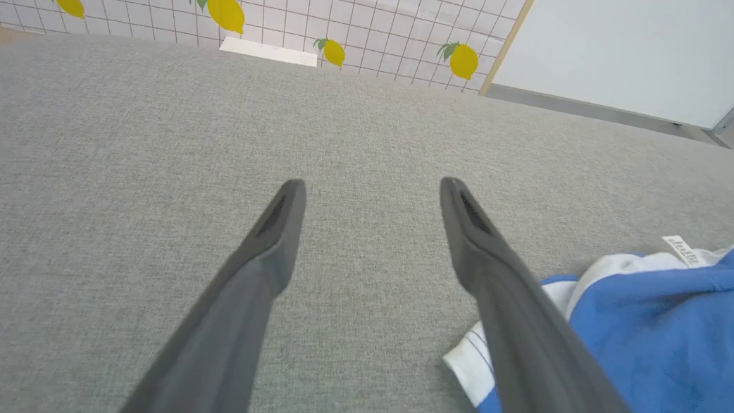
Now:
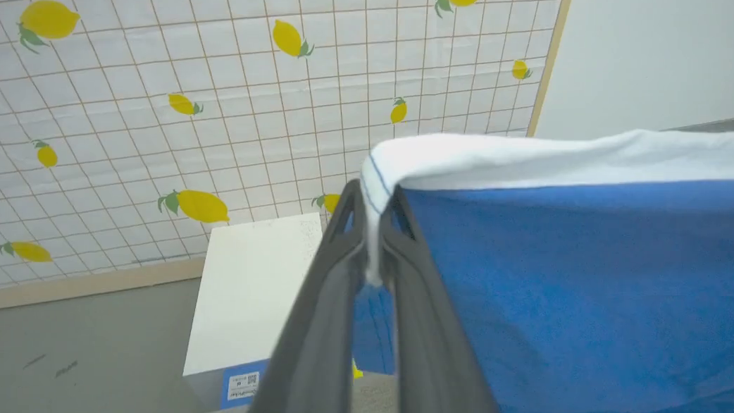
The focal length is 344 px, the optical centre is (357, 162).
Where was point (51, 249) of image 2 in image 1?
[87, 7]
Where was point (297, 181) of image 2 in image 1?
[308, 16]
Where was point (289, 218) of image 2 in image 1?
[291, 51]
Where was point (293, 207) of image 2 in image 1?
[298, 41]
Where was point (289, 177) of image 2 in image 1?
[303, 10]
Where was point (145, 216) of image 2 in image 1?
[176, 2]
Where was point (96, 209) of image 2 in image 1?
out of view
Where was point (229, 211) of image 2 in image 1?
[245, 24]
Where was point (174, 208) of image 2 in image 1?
[202, 4]
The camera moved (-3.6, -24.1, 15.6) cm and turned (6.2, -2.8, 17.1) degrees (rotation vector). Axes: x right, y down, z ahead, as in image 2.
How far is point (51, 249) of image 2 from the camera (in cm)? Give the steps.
Match in image 1: (87, 7)
Lens distortion: too large to triangulate
Estimated depth ≈ 63.0 cm
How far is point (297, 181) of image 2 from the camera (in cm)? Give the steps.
Match in image 1: (308, 16)
Lens distortion: small
Without the rotation = (308, 16) rotated by (-6.2, 2.8, -17.1) degrees = (293, 76)
Parallax in y = 76 - 181 = -105 px
Pixels from centre = 76 - 162 = -86 px
Depth = (focal length × move down - pixels from centre × move ahead) / parallax = (344 × (-24.1) - (-86) × 15.6) / (-105) = (-8290.4 - (-1341.6)) / (-105) = -6948.8 / (-105) = 66.2 cm
